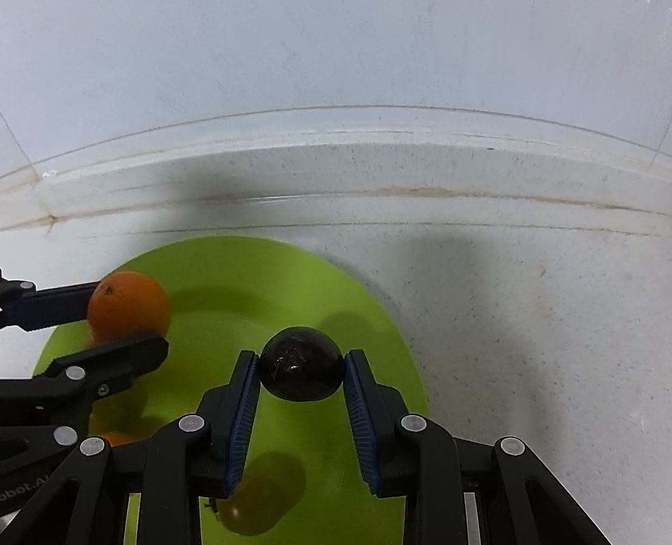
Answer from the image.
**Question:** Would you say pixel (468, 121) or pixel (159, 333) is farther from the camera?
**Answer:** pixel (468, 121)

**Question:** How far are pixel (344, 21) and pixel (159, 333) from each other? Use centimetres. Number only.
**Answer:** 18.4

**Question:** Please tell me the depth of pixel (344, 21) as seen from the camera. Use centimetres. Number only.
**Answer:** 14.9

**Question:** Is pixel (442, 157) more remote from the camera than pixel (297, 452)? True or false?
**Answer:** True.

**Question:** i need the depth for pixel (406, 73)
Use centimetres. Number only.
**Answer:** 17.5

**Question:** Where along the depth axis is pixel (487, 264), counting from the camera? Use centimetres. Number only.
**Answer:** 19.8

